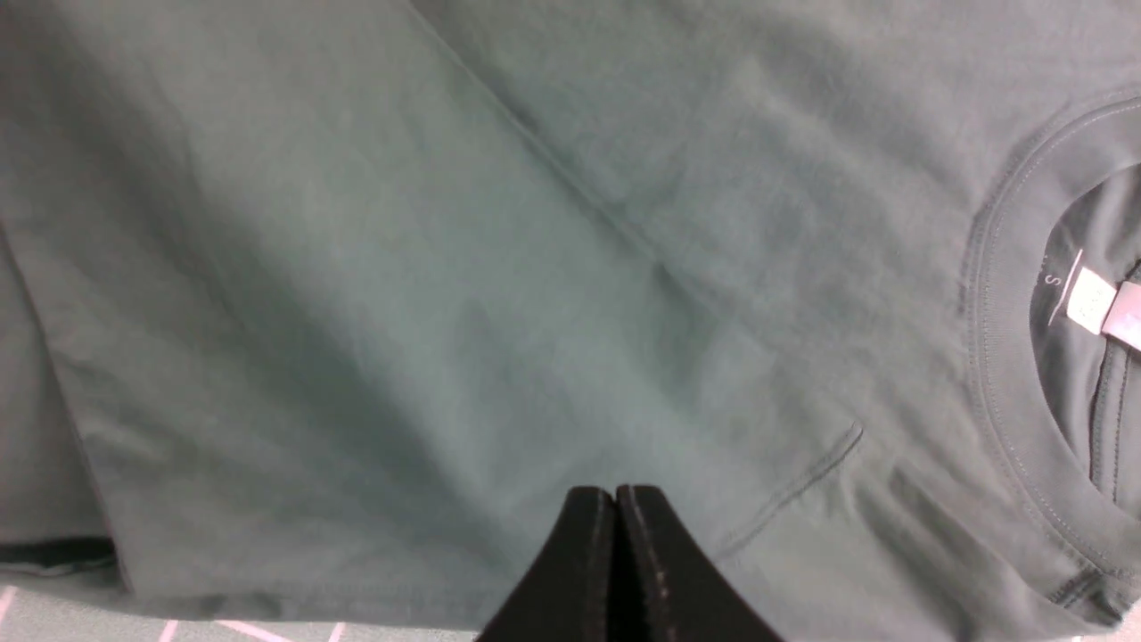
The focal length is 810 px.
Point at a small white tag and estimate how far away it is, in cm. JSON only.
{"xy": [1091, 295], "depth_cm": 29.5}
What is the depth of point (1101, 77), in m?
0.303
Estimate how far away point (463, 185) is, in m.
0.268
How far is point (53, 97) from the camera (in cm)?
25.2
